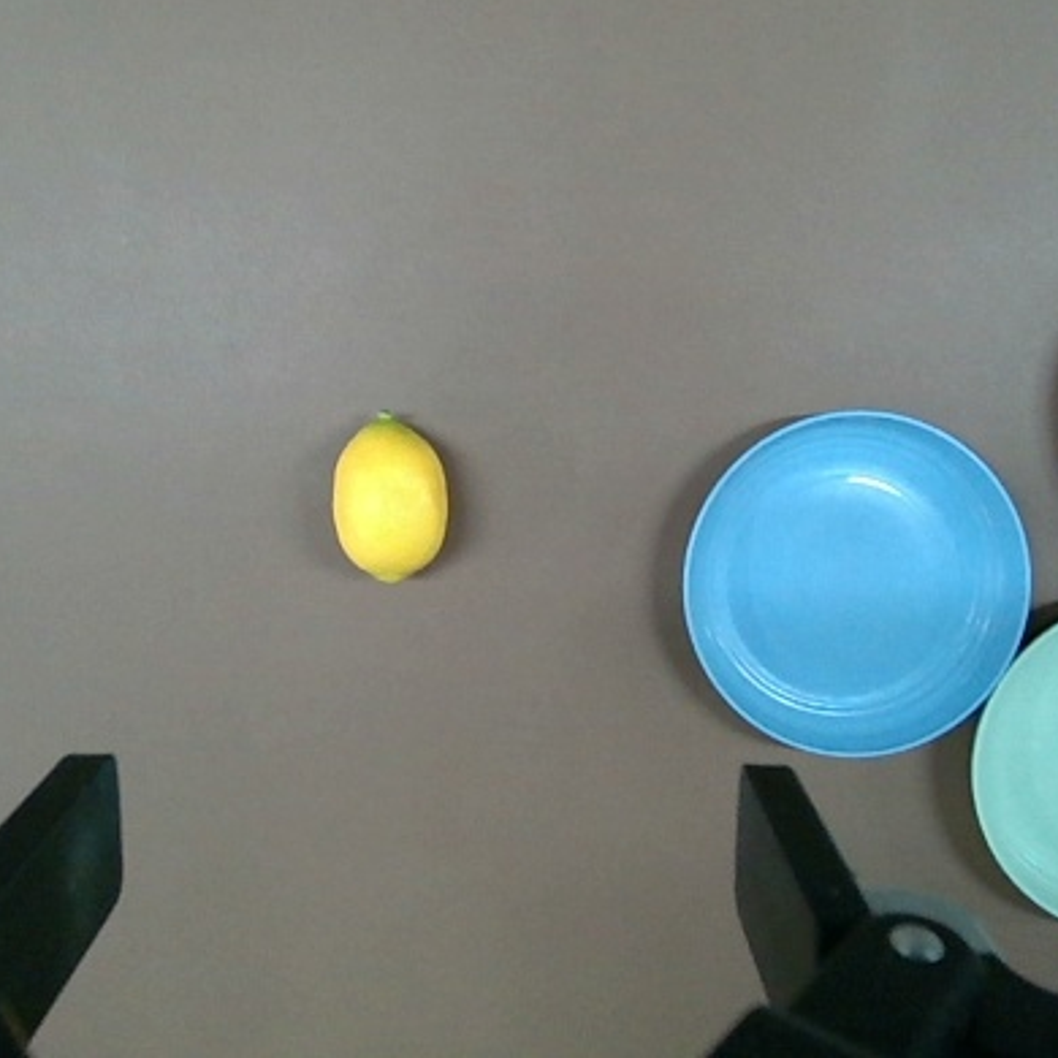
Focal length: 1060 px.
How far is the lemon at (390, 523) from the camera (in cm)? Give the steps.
True size: about 9.0 cm
Edge pixels: (390, 416), (390, 581)
Apparent size = 581 - 416 = 165 px
Distance from the camera = focal length * true size / apparent size = 1060 * 9.0 / 165 = 57.8 cm
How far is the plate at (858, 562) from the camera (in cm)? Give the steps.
True size: about 19.5 cm
Edge pixels: (684, 584), (1029, 584)
Apparent size = 1029 - 684 = 345 px
Distance from the camera = focal length * true size / apparent size = 1060 * 19.5 / 345 = 59.9 cm
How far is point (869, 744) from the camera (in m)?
0.60
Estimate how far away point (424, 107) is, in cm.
61.2
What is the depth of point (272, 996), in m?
0.63
